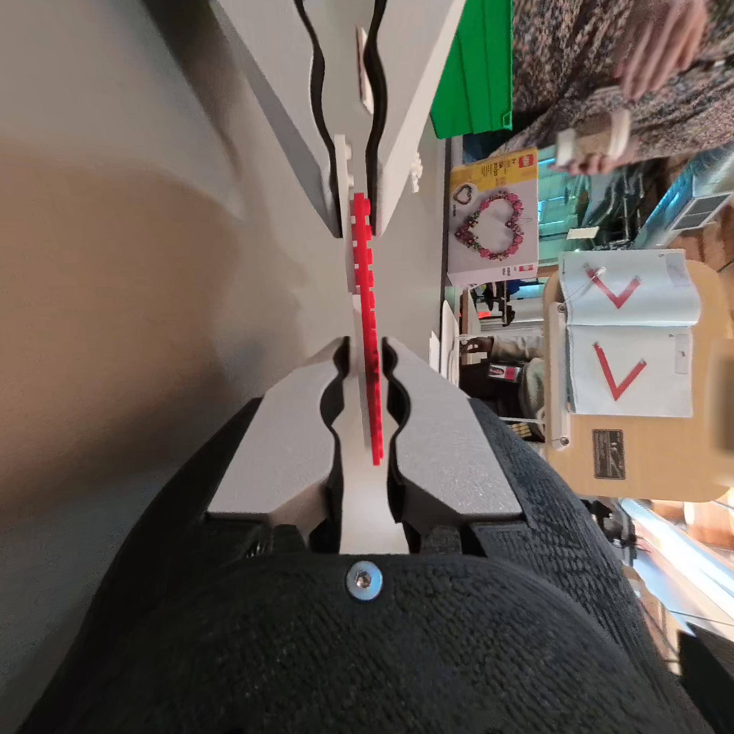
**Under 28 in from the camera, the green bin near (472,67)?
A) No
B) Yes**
B

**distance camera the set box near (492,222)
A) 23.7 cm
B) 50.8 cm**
B

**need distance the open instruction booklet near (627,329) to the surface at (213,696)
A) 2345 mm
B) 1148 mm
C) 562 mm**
C

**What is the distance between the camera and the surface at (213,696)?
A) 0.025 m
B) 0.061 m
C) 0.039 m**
C

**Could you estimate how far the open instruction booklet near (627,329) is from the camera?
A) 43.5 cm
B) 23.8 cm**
A

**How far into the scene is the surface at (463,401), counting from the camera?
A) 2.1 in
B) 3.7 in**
B

